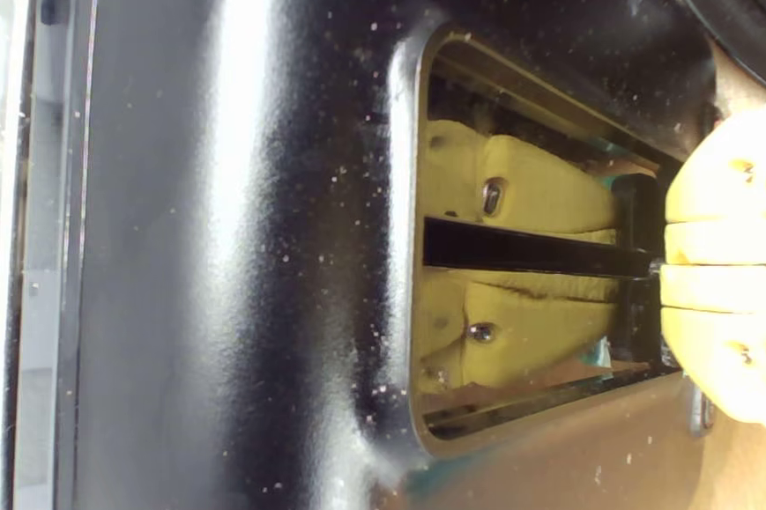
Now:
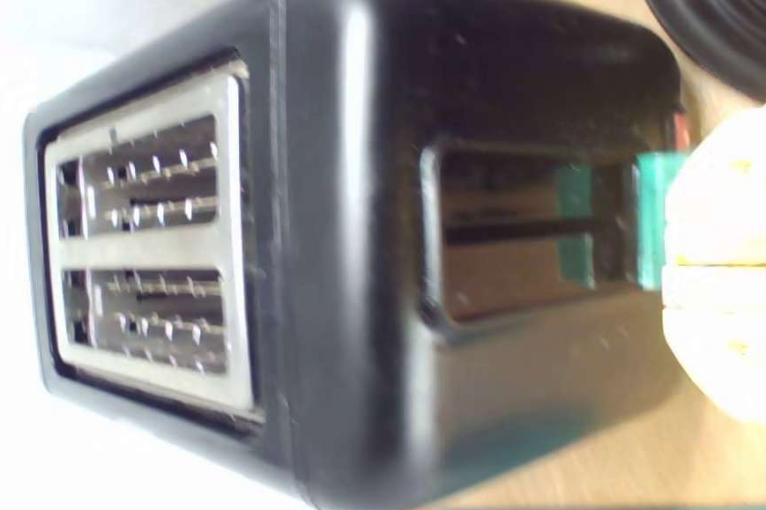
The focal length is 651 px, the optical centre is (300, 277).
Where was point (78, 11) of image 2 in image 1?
out of view
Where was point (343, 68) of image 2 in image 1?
out of view
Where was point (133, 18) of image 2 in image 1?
out of view
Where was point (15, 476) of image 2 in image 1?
out of view
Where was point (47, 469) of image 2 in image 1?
out of view
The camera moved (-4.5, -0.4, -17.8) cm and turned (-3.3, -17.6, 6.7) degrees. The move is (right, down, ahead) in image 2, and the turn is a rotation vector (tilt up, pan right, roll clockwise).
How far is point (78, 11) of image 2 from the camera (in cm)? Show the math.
Match in image 1: out of view, so can't triangulate
Depth by eye ≈ 59.2 cm
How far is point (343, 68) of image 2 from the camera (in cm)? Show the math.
Match in image 1: out of view, so can't triangulate
Depth by eye ≈ 21.0 cm
